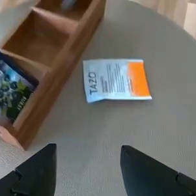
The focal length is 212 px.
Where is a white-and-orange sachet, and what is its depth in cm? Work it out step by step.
Position in the image: (116, 79)
Edge pixels: (83, 81), (146, 78)
Apparent span = √((146 − 83)² + (81 − 78)²) = 63 px
True span ≈ 8.2 cm
Depth = focal length × true span ÷ apparent span = 212 × 8.2 ÷ 63 = 27.6 cm
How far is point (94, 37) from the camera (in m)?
0.312
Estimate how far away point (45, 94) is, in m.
0.231
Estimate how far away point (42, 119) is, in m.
0.253
